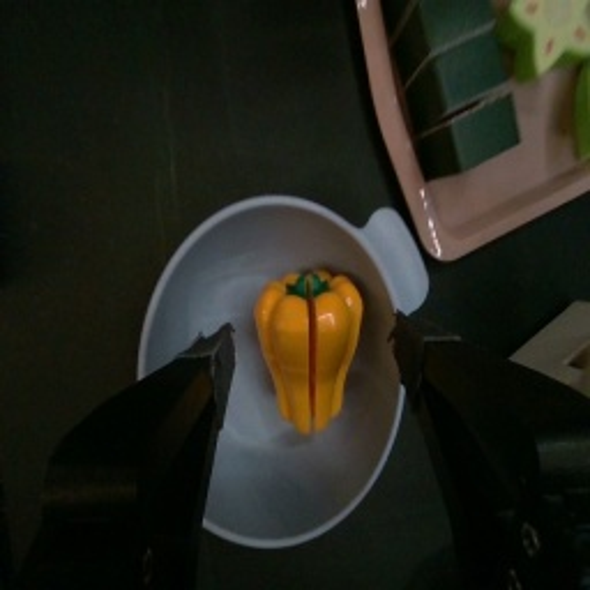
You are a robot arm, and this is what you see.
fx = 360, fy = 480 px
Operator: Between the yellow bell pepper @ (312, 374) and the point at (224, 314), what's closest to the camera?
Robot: the yellow bell pepper @ (312, 374)
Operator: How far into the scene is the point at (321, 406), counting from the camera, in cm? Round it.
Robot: 18 centimeters
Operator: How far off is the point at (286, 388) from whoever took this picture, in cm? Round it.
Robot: 18 centimeters
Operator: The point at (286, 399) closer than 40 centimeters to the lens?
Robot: yes
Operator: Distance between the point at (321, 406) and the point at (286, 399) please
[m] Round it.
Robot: 0.02 meters
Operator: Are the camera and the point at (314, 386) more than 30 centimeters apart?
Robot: no
